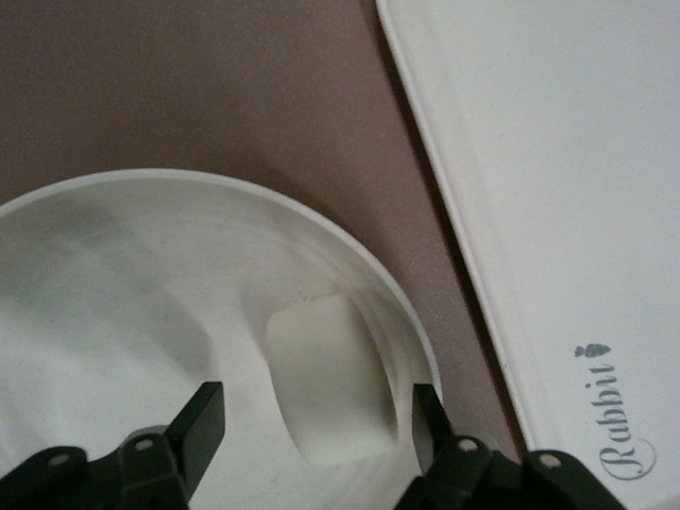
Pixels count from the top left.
The pale bun at <329, 388> nearer to the lens than the point at <405, 404>? (yes/no) -> yes
how far away is the point at <21, 293> from the camera in this shot -> It's roughly 0.144 m from the lens.
What's the camera depth reading for the point at <560, 78>? -> 0.151 m from the camera.
Checking: how far is the plate at <128, 276> from my camera right now? -> Maybe 0.153 m.
How far apart are the point at <21, 293> and the plate at <128, 276> in real space, point to point? -> Just about 0.035 m.
From this vantage point, how far off is the point at <75, 130>? -> 0.145 m or so.
